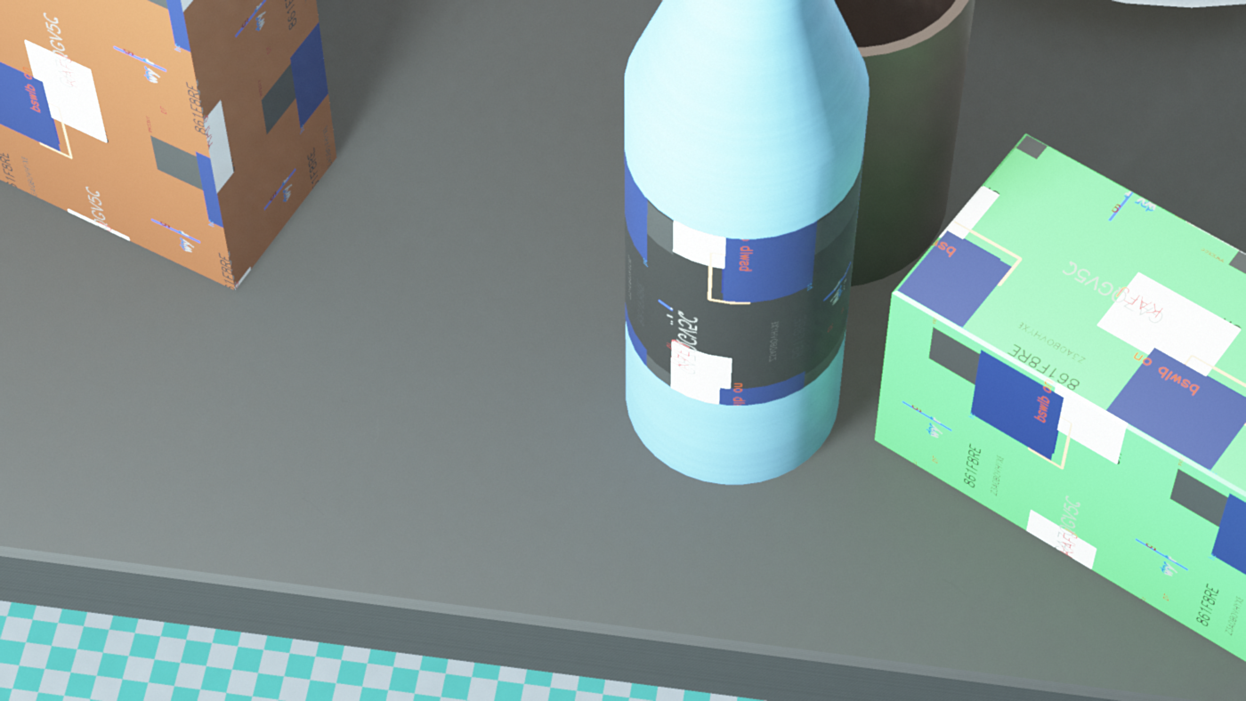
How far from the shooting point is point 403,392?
0.87 m

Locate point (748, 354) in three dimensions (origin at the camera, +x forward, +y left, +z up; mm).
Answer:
(802, -32, -1)

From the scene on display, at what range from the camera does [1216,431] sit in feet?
2.56

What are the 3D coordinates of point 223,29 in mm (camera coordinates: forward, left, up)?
(816, 105, 85)

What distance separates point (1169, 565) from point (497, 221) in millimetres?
224

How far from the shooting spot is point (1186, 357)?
2.596 feet

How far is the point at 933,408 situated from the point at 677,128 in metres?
0.14

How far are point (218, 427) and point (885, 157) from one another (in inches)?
7.89

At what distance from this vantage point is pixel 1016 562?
84.1 cm

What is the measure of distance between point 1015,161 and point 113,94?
245 millimetres

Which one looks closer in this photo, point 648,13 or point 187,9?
point 187,9

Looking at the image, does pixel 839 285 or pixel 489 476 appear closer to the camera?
pixel 839 285

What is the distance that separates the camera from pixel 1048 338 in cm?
79.5

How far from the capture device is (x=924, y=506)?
851mm

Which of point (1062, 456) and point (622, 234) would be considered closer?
point (1062, 456)

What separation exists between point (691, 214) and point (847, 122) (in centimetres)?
4.5

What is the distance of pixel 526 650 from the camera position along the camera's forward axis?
2.776ft

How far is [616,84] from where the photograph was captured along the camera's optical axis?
0.94m

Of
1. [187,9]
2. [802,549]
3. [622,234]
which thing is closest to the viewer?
[187,9]

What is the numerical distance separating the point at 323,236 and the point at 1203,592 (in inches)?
10.81

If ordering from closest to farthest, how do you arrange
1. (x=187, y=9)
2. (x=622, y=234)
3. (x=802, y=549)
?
(x=187, y=9) < (x=802, y=549) < (x=622, y=234)

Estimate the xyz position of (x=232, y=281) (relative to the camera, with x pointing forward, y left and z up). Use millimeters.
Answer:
(889, 112, 20)

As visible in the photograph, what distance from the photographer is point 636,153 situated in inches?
29.91
